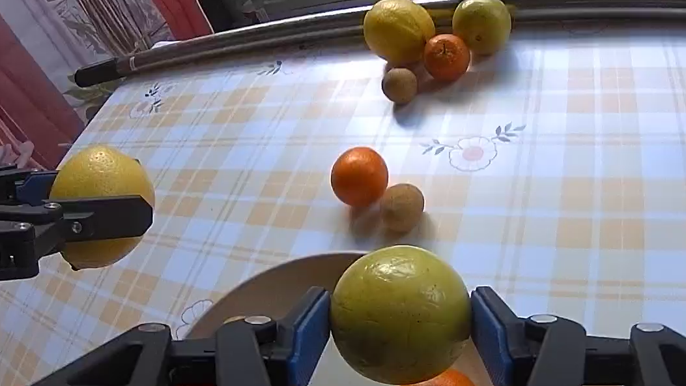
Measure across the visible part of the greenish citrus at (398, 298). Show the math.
Actual size ≈ 4.1 cm
Edges: (393, 246), (408, 384)
Size in pixels = √((408 − 393)² + (384 − 246)²) = 139 px
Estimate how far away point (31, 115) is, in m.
0.728
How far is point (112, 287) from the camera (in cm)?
33.5
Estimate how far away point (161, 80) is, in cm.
54.4
